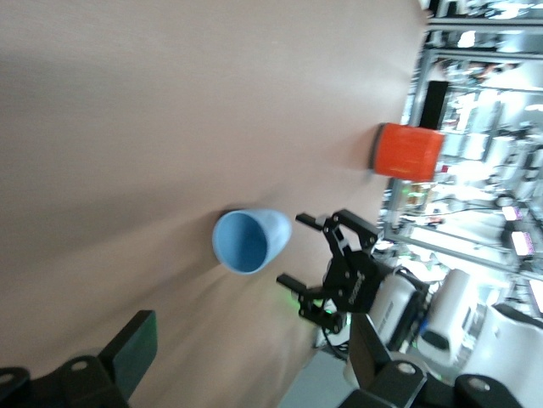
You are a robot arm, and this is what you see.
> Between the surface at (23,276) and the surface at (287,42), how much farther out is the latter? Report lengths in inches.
8.9 inches
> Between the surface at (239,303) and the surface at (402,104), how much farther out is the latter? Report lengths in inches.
33.4 inches
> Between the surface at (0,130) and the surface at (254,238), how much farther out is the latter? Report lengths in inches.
10.1 inches
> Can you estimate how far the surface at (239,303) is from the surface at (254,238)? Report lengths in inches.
5.4 inches
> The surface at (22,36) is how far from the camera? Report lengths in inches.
7.5 inches
